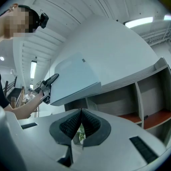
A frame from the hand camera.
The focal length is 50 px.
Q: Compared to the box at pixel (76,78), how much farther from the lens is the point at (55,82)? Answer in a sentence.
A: The depth gap between the box at pixel (76,78) and the farther point at (55,82) is 4.6 centimeters.
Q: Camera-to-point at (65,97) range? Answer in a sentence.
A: The point at (65,97) lies at roughly 19.2 centimeters from the camera.
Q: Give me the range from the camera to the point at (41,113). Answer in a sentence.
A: The z-distance from the camera to the point at (41,113) is 129.1 centimeters.
